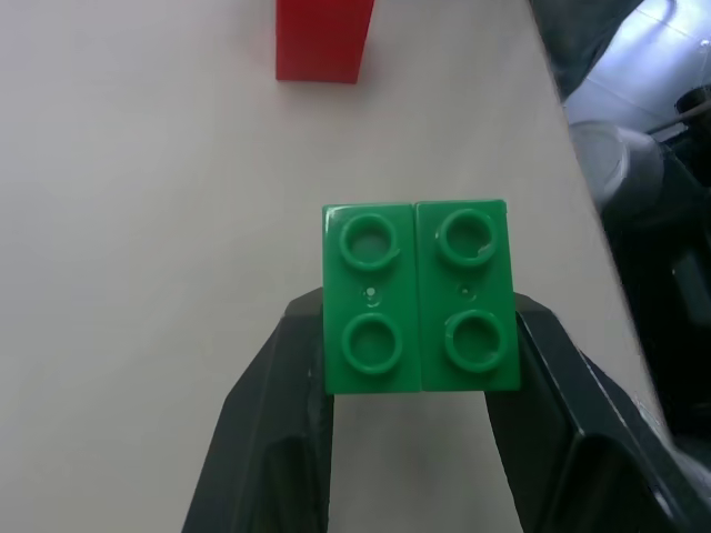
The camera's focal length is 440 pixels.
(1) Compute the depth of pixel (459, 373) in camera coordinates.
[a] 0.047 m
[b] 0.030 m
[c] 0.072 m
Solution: [c]
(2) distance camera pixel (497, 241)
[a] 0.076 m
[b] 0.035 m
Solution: [a]
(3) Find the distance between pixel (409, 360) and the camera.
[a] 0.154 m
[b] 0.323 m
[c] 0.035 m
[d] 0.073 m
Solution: [d]
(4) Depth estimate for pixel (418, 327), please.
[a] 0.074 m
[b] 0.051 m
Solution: [a]
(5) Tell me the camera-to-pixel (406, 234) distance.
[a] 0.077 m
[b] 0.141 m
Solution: [a]
